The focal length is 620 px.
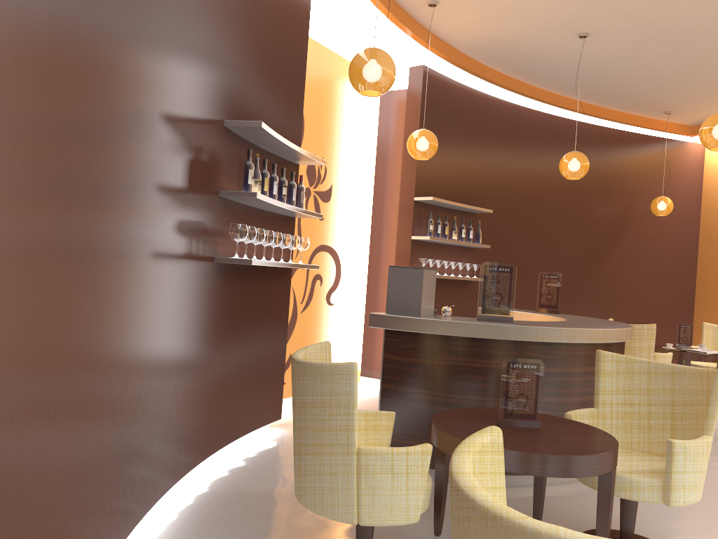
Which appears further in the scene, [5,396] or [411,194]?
[411,194]

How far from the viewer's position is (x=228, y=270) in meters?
4.19

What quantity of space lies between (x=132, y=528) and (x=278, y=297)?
2.41 m

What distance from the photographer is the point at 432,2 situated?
5.92 meters

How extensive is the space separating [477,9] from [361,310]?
3650 millimetres

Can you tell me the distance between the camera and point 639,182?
375 inches

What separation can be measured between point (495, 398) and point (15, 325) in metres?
3.31

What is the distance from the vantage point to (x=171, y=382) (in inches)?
132

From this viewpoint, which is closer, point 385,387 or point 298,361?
point 298,361

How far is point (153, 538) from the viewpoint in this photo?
120 inches

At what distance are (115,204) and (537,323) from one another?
125 inches

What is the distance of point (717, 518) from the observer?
3884 millimetres

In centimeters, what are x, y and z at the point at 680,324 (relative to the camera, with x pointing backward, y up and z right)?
(-805, -71, 416)

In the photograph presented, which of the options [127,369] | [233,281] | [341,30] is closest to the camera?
[127,369]

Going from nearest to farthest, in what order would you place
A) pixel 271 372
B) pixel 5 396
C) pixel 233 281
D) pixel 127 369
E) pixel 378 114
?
1. pixel 5 396
2. pixel 127 369
3. pixel 233 281
4. pixel 271 372
5. pixel 378 114

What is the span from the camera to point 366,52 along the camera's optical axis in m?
3.79

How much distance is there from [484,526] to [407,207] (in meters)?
6.20

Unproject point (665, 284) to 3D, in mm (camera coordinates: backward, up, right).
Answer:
(-9734, -236, 4791)

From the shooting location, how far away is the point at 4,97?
1261mm

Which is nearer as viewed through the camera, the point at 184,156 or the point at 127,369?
the point at 127,369

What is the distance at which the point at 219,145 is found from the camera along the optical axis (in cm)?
388

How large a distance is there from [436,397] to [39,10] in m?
3.37

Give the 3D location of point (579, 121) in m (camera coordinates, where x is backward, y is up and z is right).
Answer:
(-9.06, 2.16, 3.21)
